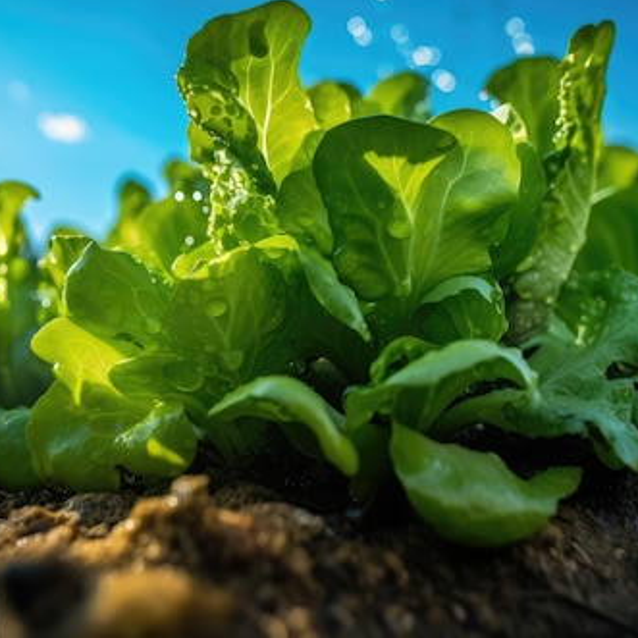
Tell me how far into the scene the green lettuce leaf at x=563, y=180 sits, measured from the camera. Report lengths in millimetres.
From the lens, the green lettuce leaf at x=563, y=180 is about 329 mm away.

